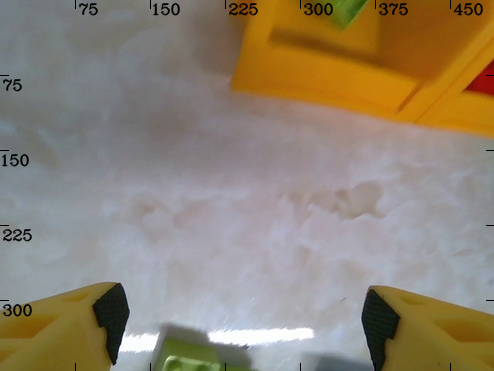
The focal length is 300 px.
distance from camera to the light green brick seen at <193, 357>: 17.2 centimeters
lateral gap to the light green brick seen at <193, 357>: Left: 2.9 centimeters
